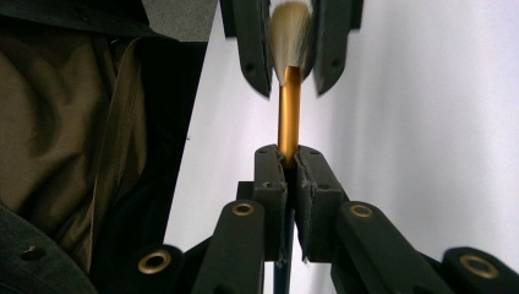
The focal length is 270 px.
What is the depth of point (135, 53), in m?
0.344
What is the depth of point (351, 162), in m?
0.191
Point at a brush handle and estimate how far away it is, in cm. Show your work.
Location: (290, 88)
Edges: (286, 167), (291, 66)
Span in pixels = √((291 - 286)² + (167 - 66)²) = 101 px
Real span ≈ 3.6 cm
Distance from the camera = focal length × real span / span in pixels = 270 × 3.6 / 101 = 9.6 cm
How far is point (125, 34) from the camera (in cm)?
35.9
